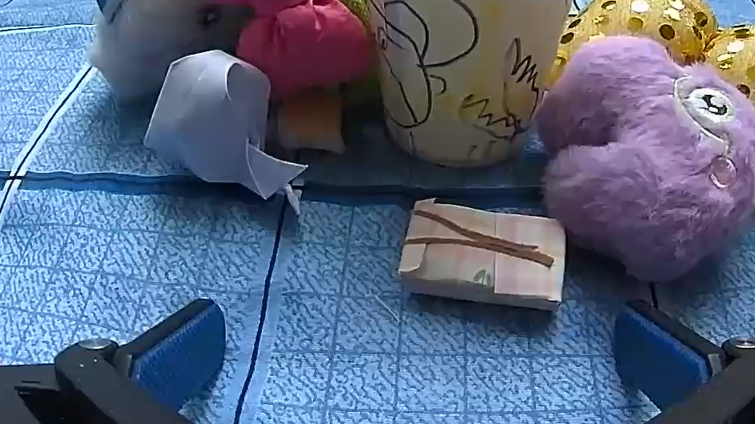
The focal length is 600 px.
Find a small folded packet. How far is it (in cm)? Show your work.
Position in the image: (484, 256)
Edge pixels: (403, 244), (565, 266)
Apparent span = sqrt((565 - 403)^2 + (266 - 244)^2) = 163 px
Physical span ≈ 4.4 cm
Distance = focal length * physical span / apparent span = 600 * 4.4 / 163 = 16.2 cm
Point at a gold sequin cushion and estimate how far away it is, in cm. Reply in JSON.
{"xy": [733, 59], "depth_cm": 19.1}
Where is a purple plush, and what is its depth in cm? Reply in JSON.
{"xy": [657, 156], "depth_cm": 15.4}
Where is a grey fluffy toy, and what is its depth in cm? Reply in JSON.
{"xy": [147, 11], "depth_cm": 18.5}
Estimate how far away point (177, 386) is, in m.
0.11
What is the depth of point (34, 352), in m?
0.14
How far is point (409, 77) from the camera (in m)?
0.18
